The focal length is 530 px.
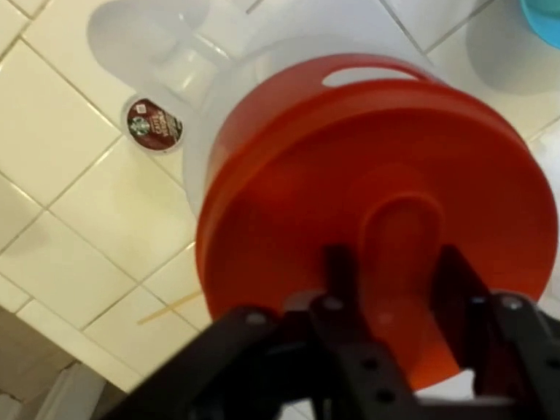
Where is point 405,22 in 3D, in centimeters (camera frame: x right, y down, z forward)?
(9.2, -13.8, 39.4)

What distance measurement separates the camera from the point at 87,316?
54.6 centimetres

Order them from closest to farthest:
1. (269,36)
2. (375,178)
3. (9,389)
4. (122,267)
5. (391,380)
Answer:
(391,380), (375,178), (269,36), (122,267), (9,389)

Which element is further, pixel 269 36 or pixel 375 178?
pixel 269 36

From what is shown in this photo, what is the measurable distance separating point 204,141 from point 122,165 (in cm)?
8.5

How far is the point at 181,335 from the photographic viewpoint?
1.818 ft

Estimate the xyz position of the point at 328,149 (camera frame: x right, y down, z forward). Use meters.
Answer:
(0.014, -0.017, 0.149)

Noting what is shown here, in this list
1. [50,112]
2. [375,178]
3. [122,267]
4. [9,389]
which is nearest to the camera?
[375,178]

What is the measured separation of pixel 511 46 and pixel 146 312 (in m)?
0.408

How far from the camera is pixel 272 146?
0.151 meters

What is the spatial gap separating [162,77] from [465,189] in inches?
12.52

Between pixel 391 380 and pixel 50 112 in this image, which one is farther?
pixel 50 112

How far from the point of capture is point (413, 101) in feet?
0.486

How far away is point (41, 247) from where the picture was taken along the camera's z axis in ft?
1.665

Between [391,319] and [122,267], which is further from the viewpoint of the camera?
[122,267]

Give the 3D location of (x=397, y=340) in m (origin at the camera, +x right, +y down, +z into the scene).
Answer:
(0.038, 0.042, 0.170)

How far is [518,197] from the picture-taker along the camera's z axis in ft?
0.536

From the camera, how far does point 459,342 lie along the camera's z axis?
139mm

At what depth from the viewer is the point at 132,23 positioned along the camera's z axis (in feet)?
1.335

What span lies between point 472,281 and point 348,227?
0.039 metres

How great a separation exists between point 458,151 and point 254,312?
78mm

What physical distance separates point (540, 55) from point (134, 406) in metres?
0.408

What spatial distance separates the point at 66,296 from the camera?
53.4 cm
